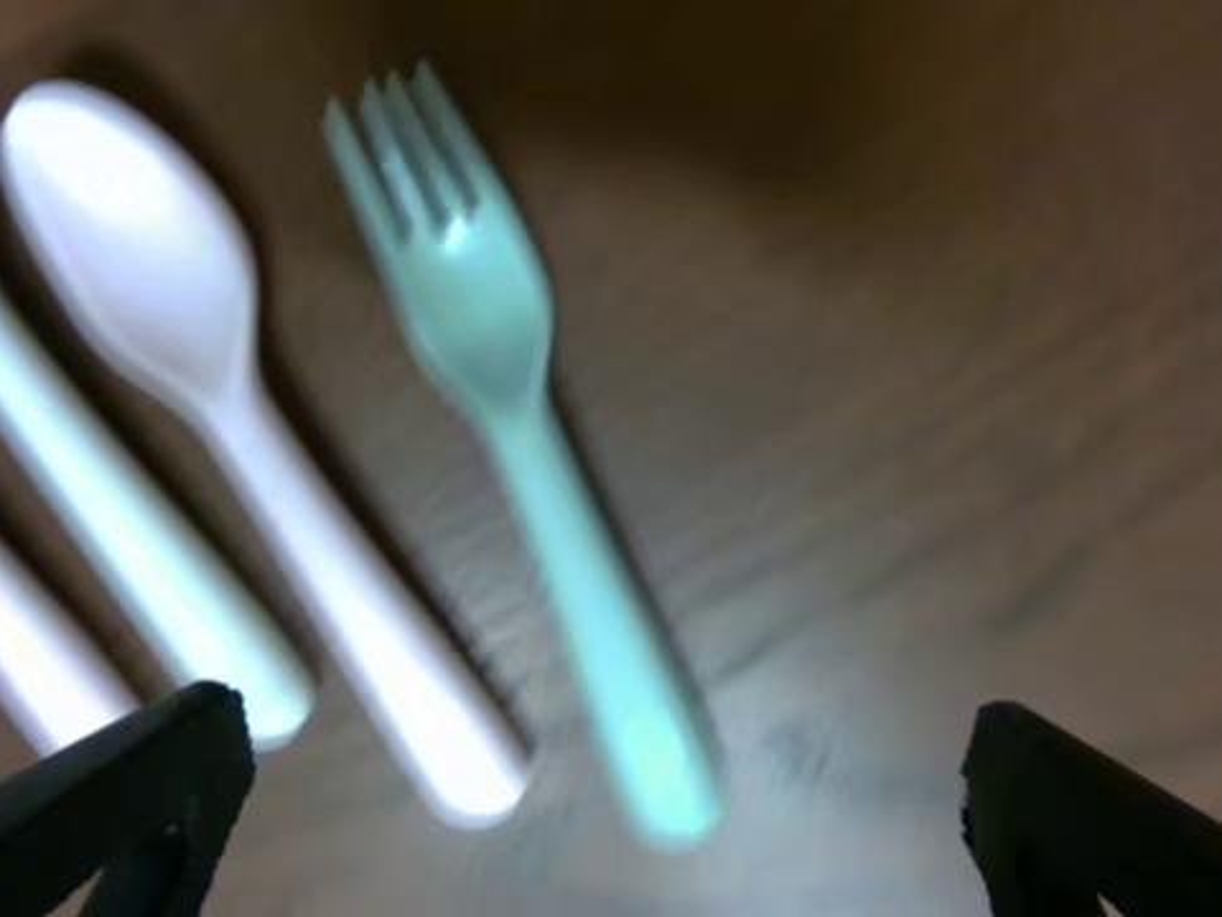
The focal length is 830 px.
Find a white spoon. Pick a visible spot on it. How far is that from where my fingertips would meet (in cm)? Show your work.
Where the fingertips would meet: at (599, 758), depth ≈ 9.5 cm
White spoon: at (131, 227), depth ≈ 14.4 cm
Forward = object depth - fingertip depth = 14.4 - 9.5 = 4.9 cm
Right of the fingertips ≈ -8.3 cm
Down from the fingertips ≈ -7.5 cm
Straight-line distance = √(forward² + right² + down²) = √(4.9² + (-8.3)² + (-7.5)²) = 12.2 cm
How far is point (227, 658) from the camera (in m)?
0.173
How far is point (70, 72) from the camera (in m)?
0.141
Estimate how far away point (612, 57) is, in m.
0.138
